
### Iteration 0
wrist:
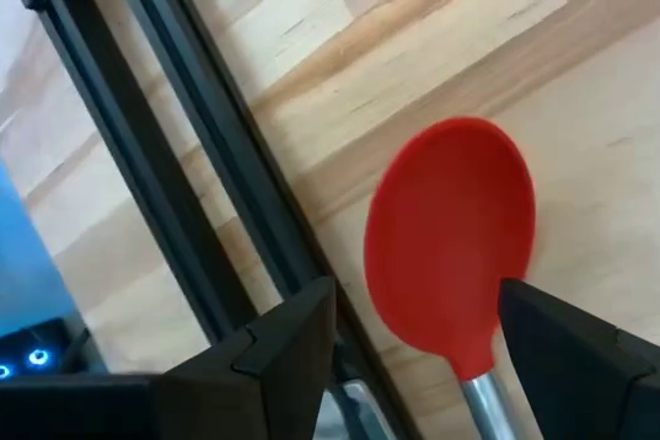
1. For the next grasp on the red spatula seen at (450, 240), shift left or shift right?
Right

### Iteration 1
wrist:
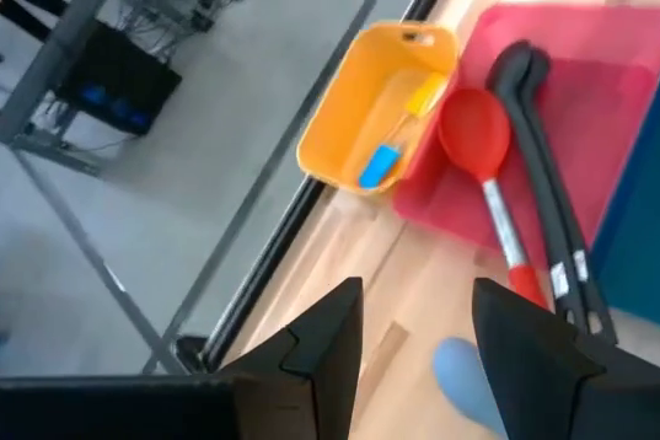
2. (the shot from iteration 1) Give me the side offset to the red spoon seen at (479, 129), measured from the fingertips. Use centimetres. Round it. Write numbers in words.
Nine centimetres right
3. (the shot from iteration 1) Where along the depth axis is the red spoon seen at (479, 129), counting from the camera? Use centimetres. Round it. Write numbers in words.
Forty-one centimetres
